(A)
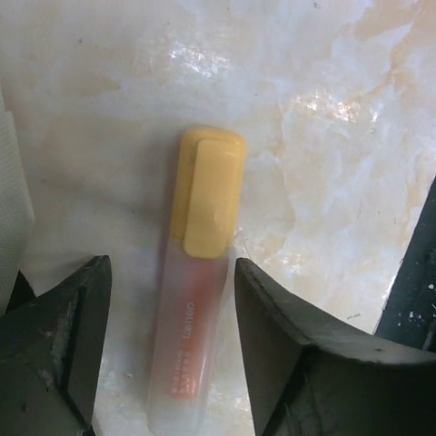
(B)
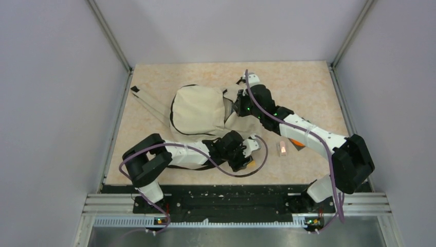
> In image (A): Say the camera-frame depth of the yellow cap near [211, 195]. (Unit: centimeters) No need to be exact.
14
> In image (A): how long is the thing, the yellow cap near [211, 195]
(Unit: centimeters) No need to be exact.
5
